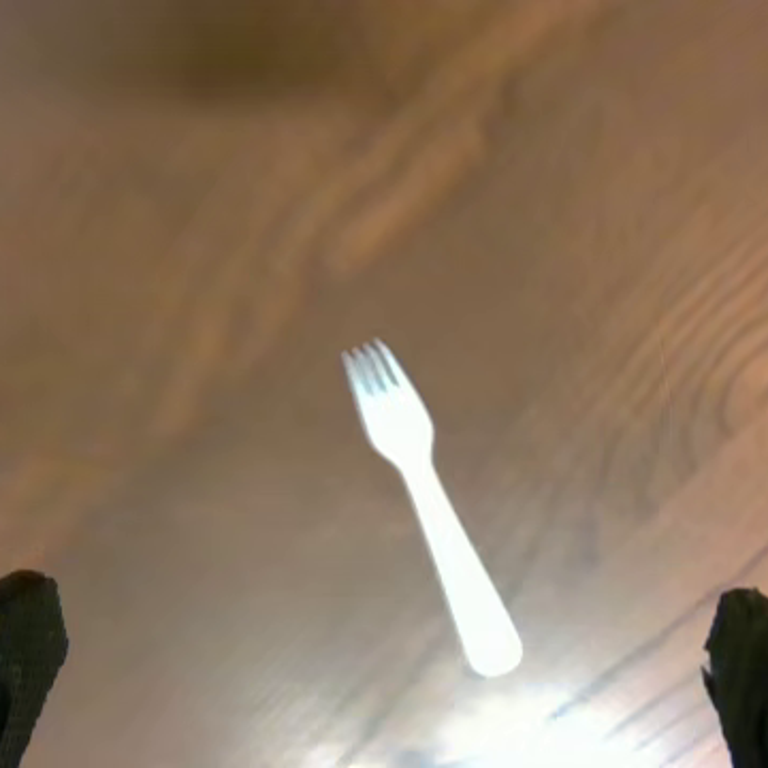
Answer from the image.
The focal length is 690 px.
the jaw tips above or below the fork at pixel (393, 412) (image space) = below
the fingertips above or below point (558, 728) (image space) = above
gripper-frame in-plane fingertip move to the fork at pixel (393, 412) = 5 millimetres right, then 71 millimetres down
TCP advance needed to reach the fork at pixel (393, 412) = 205 millimetres
